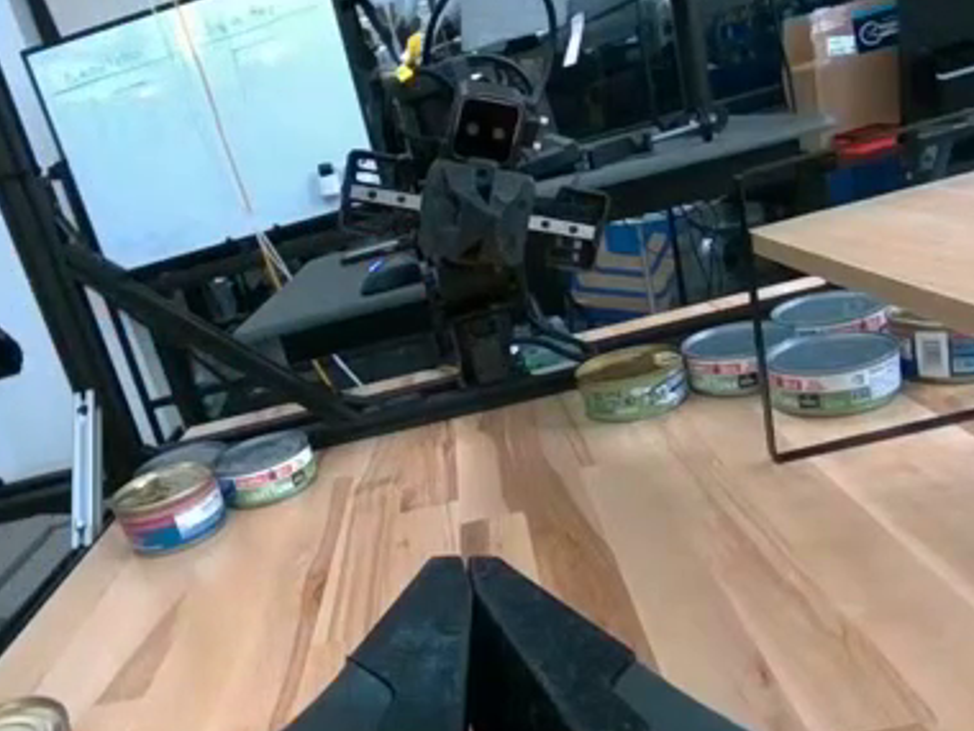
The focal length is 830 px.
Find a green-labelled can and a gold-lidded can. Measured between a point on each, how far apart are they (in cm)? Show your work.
Green-labelled can: at (836, 373), depth ≈ 54.9 cm
Gold-lidded can: at (631, 380), depth ≈ 64.5 cm
Gap across the image ≈ 10.9 cm
Depth gap = 64.5 - 54.9 = 9.6 cm
Straight-line distance = √(gap across the image² + depth gap²) = √(10.9² + 9.6²) = 14.5 cm
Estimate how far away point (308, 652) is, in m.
0.46
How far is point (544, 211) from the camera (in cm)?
58.6
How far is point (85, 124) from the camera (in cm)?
160.5
